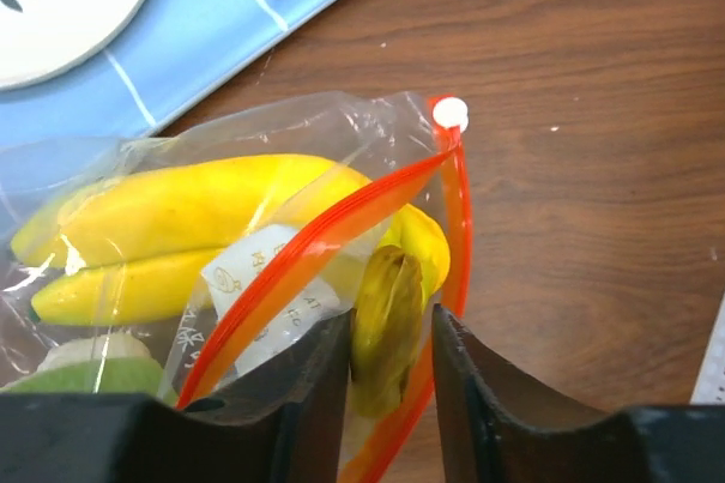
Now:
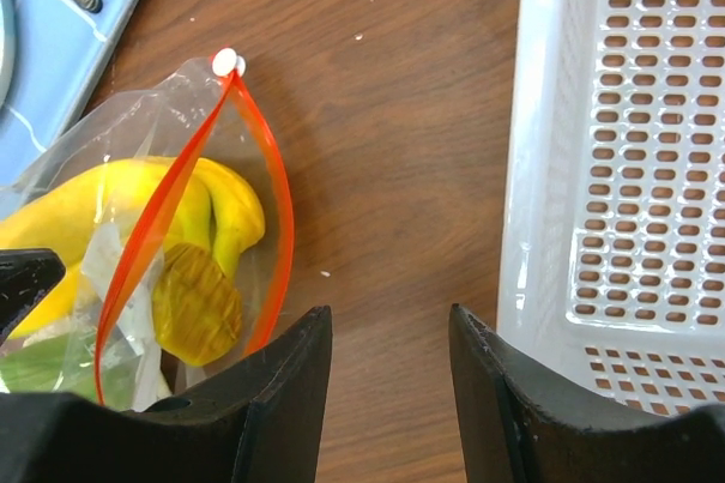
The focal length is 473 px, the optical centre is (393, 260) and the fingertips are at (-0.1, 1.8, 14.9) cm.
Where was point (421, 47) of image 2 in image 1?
[609, 159]
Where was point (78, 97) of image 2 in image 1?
[227, 75]
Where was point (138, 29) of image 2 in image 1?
[314, 31]
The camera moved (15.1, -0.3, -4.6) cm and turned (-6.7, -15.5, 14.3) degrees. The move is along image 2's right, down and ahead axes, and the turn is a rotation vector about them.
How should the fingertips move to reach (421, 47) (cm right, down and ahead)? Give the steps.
Match in image 1: (609, 159)
Lens distortion: small
With the camera's turn undone = (609, 159) rotated by (6.7, 15.5, -14.3) degrees = (754, -6)
Shift in x = 754 - 421 = 333 px
Pixels from centre = 754 - 393 = 361 px
Depth = (focal length × move right - pixels from centre × move ahead) / shift = (473 × 15.1 - 361 × (-4.6)) / 333 = (7142.3 - (-1660.6)) / 333 = 8802.9 / 333 = 26.4 cm
Right of the camera = (x - centre x) × depth / focal length = (421 - 393) × 26.4 / 473 = 1.6 cm
Down from the camera = (y - centre y) × depth / focal length = (47 - 260) × 26.4 / 473 = -11.9 cm
Offset = (right, down, depth) - fingertips = (1.6, -11.9, 26.4) - (-0.1, 1.8, 14.9) = (1.7, -13.7, 11.5) cm
Between the fingers? no
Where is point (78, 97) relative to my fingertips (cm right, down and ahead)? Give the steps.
Match in image 1: (227, 75)
Lens distortion: small
With the camera's turn undone = (227, 75) rotated by (6.7, 15.5, -14.3) degrees = (310, 55)
Shift in x = 310 - 78 = 232 px
Pixels from centre = 310 - 393 = -83 px
Depth = (focal length × move right - pixels from centre × move ahead) / shift = (473 × 15.1 - (-83) × (-4.6)) / 232 = (7142.3 - 381.8) / 232 = 6760.5 / 232 = 29.1 cm
Right of the camera ≈ -19.7 cm
Down from the camera ≈ -10.2 cm
Offset = (right, down, depth) - fingertips = (-19.7, -10.2, 29.1) - (-0.1, 1.8, 14.9) = (-19.6, -12.0, 14.2) cm
Between the fingers? no
